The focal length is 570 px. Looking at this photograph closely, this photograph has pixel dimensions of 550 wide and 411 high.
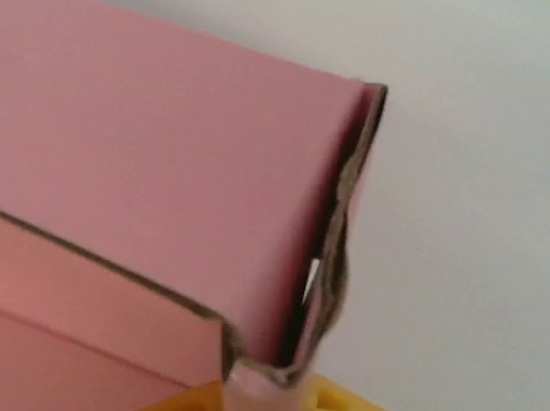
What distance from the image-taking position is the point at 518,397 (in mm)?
255

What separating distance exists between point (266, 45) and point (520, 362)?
0.186 meters

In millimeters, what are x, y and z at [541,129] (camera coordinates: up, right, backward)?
(40, 141, -309)

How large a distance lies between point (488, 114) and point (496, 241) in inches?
2.75

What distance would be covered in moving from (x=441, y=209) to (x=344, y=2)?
0.120 metres

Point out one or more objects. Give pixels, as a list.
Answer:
- standing wall [58, 132]

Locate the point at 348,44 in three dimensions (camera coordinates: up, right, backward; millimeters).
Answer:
(83, 37, -291)

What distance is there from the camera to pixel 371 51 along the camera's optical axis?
294 millimetres

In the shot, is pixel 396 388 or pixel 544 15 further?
pixel 544 15

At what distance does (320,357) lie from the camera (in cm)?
23.4

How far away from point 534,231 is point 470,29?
0.382 ft

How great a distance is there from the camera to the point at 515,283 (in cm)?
27.3

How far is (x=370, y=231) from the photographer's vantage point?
0.260 m

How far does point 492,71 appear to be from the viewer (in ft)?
1.028

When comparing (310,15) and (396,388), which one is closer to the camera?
(396,388)

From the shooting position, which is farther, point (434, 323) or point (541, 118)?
point (541, 118)

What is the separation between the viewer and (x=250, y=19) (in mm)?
279

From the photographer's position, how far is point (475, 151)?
29.2 cm
